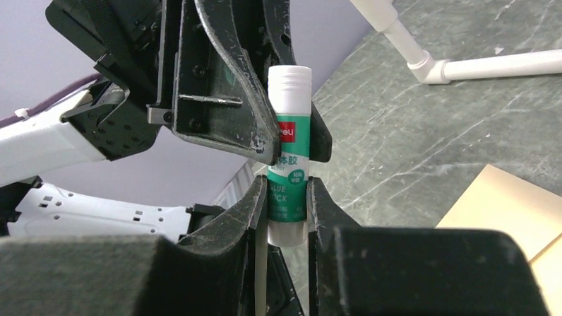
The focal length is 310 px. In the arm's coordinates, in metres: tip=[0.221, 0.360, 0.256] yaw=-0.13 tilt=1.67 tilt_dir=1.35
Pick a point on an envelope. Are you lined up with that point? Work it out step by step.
Envelope: pixel (504, 204)
Where the gripper would land, going straight down: (485, 314)
Offset right in the picture: about 0.058 m
Offset up in the picture: about 0.086 m
Picture right, in the arm's axes = (cos(yaw), sin(yaw)) = (cos(-0.13), sin(-0.13)) = (0.992, -0.130)
Picture up, in the arm's axes = (-sin(yaw), cos(yaw)) = (0.130, 0.992)
Move = offset right * picture right + offset up * picture up = 0.058 * (0.992, -0.130) + 0.086 * (0.130, 0.992) = (0.069, 0.078) m
Target = tip + move = (0.221, 0.360) + (0.069, 0.078) = (0.290, 0.438) m
Distance to move = sqrt(0.069^2 + 0.078^2) = 0.104 m
Lined up (within 0.02 m)? 0.104 >= 0.02, so no
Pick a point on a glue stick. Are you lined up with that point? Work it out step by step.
Glue stick: pixel (289, 78)
Where the gripper would land, going straight down: (485, 314)
Offset right in the picture: about 0.031 m (measured in the arm's xy plane; from this camera angle, the point appears left of the landing spot)
Offset up in the picture: about 0.019 m
Picture right, in the arm's axes = (cos(yaw), sin(yaw)) = (cos(-0.13), sin(-0.13)) = (0.992, -0.130)
Picture up, in the arm's axes = (-sin(yaw), cos(yaw)) = (0.130, 0.992)
Move = offset right * picture right + offset up * picture up = 0.031 * (0.992, -0.130) + 0.019 * (0.130, 0.992) = (0.033, 0.015) m
Target = tip + move = (0.221, 0.360) + (0.033, 0.015) = (0.254, 0.375) m
Distance to move = sqrt(0.033^2 + 0.015^2) = 0.036 m
Lined up (within 0.02 m)? 0.036 >= 0.02, so no
